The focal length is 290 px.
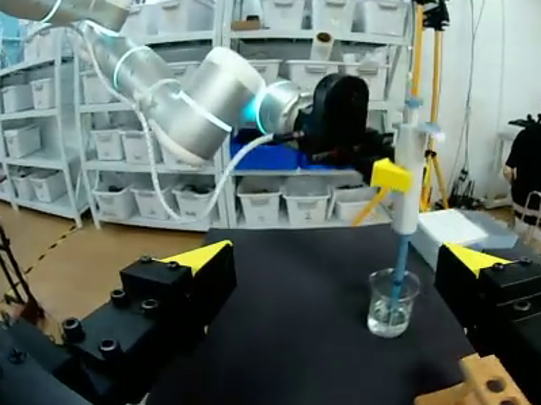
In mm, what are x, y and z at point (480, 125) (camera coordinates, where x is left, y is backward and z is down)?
(-1901, -2025, -648)

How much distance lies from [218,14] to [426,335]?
1760mm

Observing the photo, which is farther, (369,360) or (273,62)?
(273,62)

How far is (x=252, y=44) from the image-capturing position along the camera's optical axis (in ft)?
6.08

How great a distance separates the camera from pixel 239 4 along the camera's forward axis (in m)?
1.75

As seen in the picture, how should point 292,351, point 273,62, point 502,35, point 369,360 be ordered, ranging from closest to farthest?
1. point 369,360
2. point 292,351
3. point 273,62
4. point 502,35

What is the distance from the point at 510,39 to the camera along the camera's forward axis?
1655 mm

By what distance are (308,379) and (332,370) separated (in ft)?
0.11

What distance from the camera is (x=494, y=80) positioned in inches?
72.63

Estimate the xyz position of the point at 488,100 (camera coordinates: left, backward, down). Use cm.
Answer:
(-197.2, -192.7, -87.1)

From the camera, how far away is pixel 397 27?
136.2 centimetres

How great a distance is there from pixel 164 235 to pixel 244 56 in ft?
4.75

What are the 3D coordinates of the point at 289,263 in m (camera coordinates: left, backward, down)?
(-0.032, -0.529, 0.114)

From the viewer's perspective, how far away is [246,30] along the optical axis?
1441 mm

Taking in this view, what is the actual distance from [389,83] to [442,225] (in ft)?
5.73

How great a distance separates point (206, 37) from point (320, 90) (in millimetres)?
1519

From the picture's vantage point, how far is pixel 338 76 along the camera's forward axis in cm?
29.3

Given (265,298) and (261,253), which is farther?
(261,253)

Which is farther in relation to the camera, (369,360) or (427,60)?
(427,60)

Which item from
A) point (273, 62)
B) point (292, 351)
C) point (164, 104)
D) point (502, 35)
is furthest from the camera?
point (502, 35)

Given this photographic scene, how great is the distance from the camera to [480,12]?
1.60m

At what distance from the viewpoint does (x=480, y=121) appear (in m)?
2.01

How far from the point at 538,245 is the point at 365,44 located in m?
2.06
